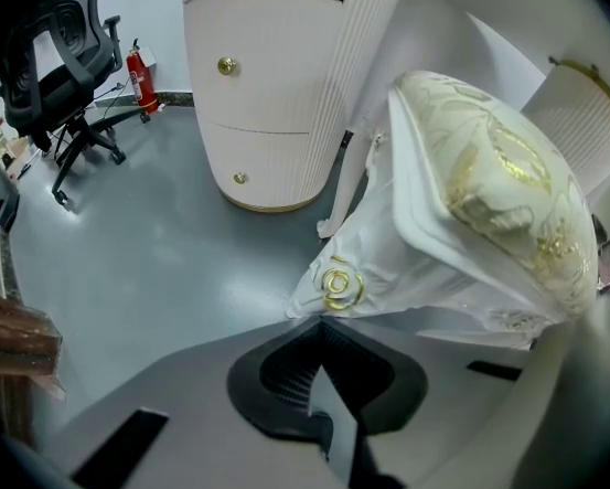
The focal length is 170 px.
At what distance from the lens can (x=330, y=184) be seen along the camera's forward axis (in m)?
0.544

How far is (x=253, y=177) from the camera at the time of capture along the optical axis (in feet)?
1.119

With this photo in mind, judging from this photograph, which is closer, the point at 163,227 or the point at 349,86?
the point at 349,86

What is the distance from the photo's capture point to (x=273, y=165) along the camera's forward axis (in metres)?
0.317

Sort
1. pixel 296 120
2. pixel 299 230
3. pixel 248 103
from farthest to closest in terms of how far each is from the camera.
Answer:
pixel 299 230 → pixel 296 120 → pixel 248 103

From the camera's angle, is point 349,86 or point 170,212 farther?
point 170,212

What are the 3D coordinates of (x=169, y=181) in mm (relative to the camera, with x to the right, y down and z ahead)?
(-461, -205, 459)

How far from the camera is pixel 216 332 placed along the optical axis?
0.320 metres

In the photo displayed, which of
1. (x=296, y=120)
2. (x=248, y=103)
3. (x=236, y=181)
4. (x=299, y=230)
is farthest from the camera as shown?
(x=299, y=230)

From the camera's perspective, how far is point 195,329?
12.41 inches

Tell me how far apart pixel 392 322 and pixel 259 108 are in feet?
1.767

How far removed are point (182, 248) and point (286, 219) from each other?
288 millimetres

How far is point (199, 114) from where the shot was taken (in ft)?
0.865

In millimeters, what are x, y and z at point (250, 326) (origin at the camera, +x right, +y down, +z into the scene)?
(-118, 177, 337)

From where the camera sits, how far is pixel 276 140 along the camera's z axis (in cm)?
26.9

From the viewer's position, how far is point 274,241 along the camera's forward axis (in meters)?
0.429

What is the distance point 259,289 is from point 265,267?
0.054 meters

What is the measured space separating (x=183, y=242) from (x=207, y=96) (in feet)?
1.117

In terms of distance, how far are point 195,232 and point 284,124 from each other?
1.139ft

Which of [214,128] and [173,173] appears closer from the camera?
[214,128]

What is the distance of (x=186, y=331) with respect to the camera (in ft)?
1.014

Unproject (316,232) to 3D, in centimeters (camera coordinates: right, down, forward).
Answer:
(3.0, -3.4, 45.8)

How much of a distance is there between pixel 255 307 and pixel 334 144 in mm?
415
